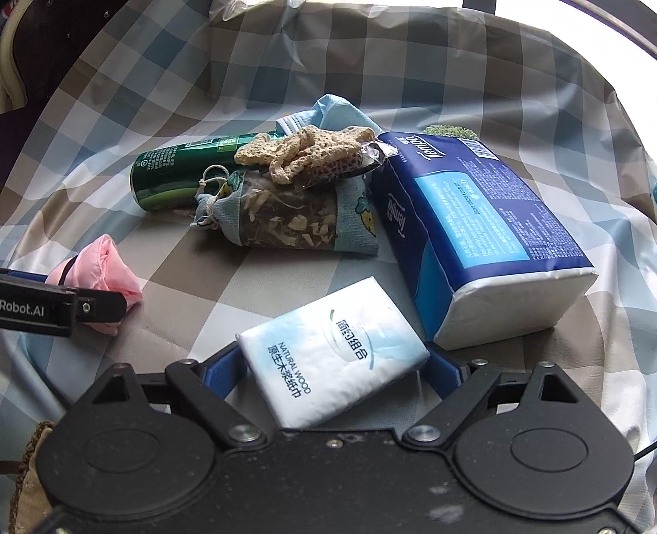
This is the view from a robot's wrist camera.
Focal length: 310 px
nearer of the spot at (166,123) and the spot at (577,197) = The spot at (577,197).
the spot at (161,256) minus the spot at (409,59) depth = -6.7 inches.
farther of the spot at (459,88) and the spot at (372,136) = The spot at (459,88).
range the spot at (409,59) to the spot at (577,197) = 12.3 inches.
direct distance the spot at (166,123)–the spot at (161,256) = 14.3 inches.
